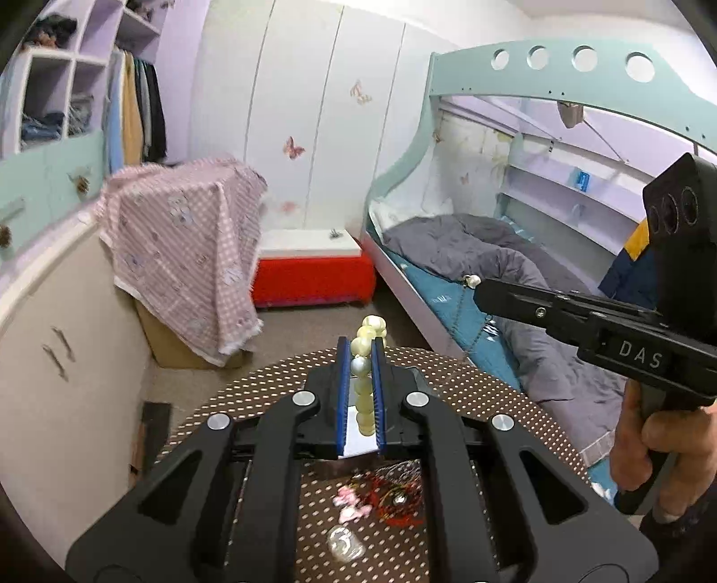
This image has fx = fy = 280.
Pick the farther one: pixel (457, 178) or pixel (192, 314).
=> pixel (457, 178)
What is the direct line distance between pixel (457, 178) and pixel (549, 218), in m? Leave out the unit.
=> 0.74
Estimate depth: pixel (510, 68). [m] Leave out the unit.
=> 0.80
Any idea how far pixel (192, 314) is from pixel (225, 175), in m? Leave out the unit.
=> 0.52
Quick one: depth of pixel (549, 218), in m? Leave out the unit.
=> 1.61
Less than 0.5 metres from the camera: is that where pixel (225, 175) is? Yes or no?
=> no
